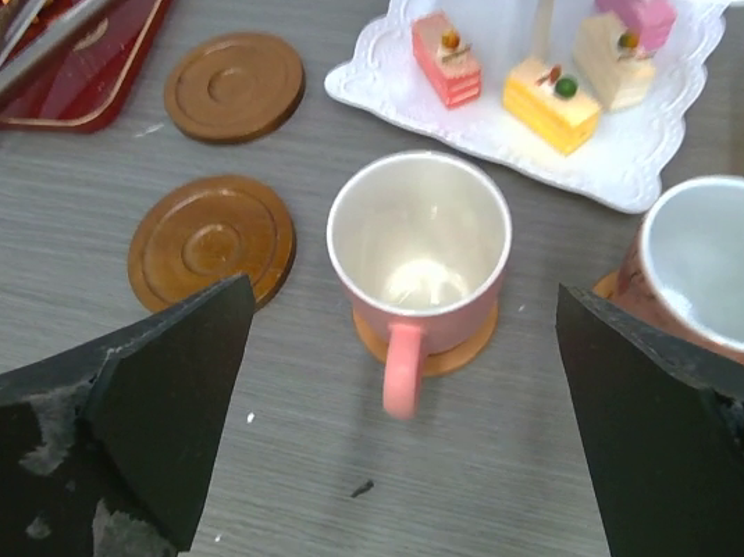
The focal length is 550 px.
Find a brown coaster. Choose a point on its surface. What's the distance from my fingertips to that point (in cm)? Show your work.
Where the fingertips would meet: pixel (400, 295), depth ≈ 14.9 cm
Brown coaster: pixel (221, 227), depth ≈ 36.4 cm
Forward = object depth − fingertip depth = 36.4 − 14.9 = 21.5 cm
Right of the fingertips ≈ -12.4 cm
Down from the fingertips ≈ -2.0 cm
Straight-line distance = √(forward² + right² + down²) = √(21.5² + (-12.4)² + (-2.0)²) = 24.9 cm
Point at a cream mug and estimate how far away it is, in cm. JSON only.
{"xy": [419, 222], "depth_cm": 29.4}
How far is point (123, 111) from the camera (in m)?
0.43
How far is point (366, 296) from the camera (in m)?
0.22
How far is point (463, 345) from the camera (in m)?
0.32
